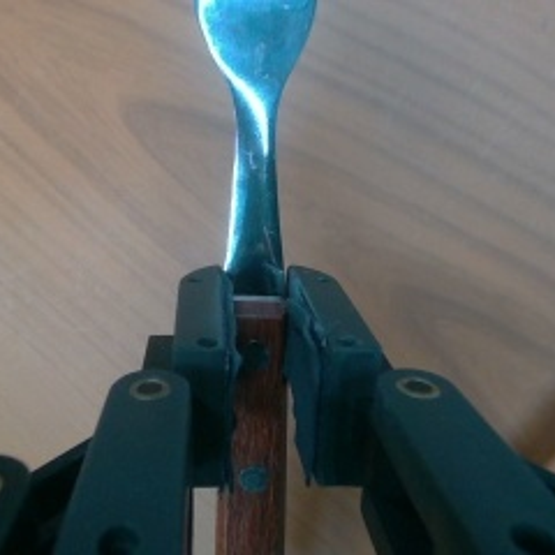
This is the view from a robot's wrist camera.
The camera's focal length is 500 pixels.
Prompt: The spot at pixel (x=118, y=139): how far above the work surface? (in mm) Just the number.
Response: 0

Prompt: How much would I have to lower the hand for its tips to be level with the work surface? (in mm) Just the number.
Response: 35

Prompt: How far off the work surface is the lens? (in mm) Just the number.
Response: 146

